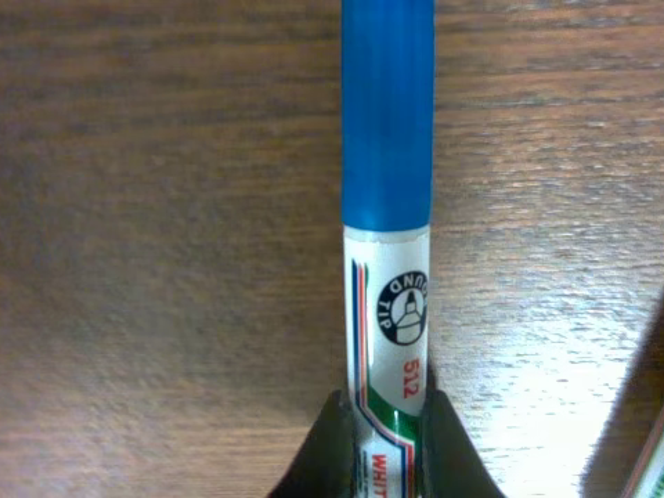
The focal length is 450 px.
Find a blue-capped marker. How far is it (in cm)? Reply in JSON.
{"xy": [386, 25], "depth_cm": 6.4}
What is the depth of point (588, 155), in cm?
8.3
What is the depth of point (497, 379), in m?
0.10
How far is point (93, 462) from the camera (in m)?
0.10
